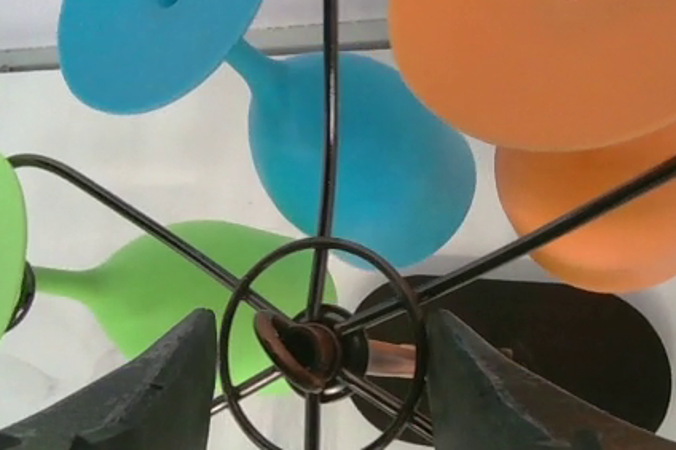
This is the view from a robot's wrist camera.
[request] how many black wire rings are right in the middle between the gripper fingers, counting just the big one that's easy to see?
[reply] there's one big black wire ring between the fingers.
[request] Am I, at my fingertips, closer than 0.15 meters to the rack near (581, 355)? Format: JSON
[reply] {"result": false}
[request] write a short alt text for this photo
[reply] gripper fingers at a black wire stand surrounded by colorful rounded pieces.
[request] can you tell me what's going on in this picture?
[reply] a gripper's two dark fingers are over a black wire stand, with blue, green and orange rounded plastic-looking pieces around it and a dark oval shape on a pale surface below.
